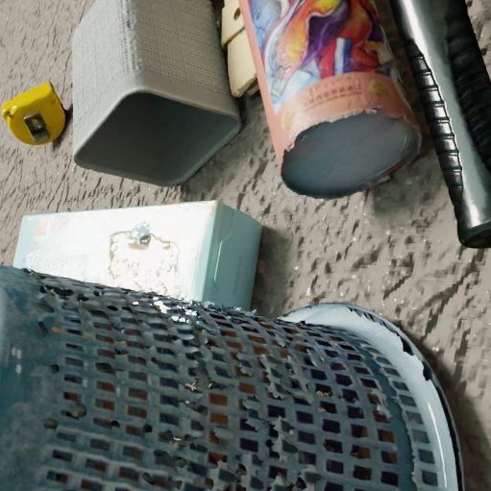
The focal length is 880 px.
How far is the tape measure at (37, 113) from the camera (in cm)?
87.2
